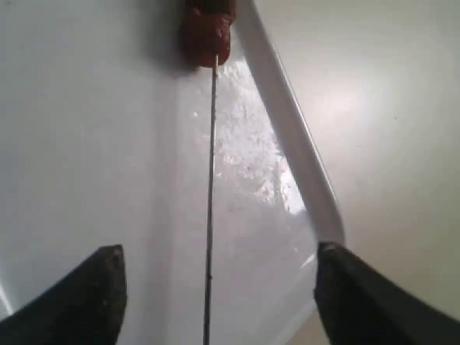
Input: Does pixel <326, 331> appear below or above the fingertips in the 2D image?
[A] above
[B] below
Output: B
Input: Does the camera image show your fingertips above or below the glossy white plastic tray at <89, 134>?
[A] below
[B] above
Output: A
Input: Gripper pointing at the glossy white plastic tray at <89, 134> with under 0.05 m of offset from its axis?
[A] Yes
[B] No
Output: B
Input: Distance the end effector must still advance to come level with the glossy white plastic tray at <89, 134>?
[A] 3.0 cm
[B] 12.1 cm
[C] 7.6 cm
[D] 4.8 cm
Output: D
